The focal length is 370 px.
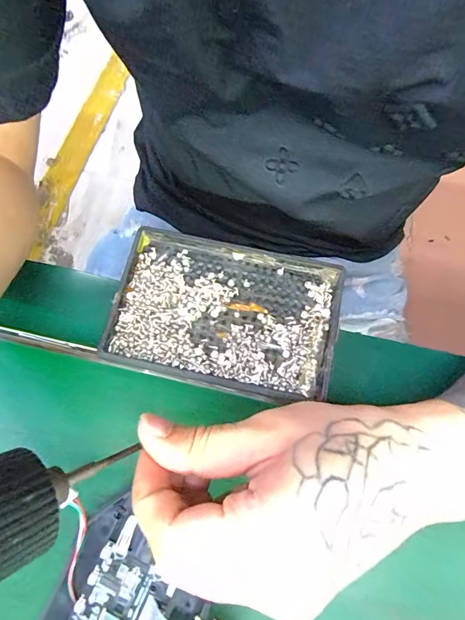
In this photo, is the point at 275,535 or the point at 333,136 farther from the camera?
the point at 333,136

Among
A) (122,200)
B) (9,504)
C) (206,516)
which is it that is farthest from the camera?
(122,200)

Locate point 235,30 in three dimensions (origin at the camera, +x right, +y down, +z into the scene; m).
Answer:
(0.001, -0.139, 0.183)

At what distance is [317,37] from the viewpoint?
17.7 cm

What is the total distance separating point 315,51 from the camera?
7.20 inches

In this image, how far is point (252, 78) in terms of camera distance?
209 millimetres

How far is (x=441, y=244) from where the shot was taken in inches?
47.11

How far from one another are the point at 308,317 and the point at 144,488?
0.452ft

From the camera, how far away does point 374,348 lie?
0.24 meters

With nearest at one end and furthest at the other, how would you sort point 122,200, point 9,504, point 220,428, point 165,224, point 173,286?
point 9,504 → point 220,428 → point 173,286 → point 165,224 → point 122,200

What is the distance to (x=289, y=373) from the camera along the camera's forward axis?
22.2 cm

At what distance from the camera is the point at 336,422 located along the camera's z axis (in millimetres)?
144

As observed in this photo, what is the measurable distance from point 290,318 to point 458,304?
109.7 cm

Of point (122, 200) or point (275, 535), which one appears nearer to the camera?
point (275, 535)

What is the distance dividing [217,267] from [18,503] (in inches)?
6.81

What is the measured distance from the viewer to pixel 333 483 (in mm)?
122

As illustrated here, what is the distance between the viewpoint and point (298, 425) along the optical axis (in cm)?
14.4

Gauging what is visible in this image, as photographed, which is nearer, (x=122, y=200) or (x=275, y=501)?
(x=275, y=501)

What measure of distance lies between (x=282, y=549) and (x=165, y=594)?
4.30 inches

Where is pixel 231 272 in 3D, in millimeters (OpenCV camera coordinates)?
(-1, -25, 245)

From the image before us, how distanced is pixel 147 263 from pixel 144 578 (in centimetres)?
17.7

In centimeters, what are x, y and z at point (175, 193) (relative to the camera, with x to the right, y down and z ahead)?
(-5.9, -12.1, 38.1)

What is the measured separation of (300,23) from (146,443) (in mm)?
204
